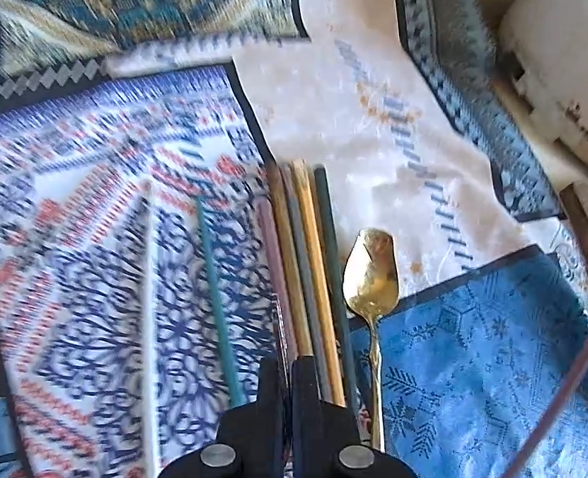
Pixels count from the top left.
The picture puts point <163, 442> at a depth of 17.4 cm.
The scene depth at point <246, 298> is 21.6 cm.
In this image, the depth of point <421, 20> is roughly 33.8 cm.
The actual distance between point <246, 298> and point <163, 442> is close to 8.2 cm.
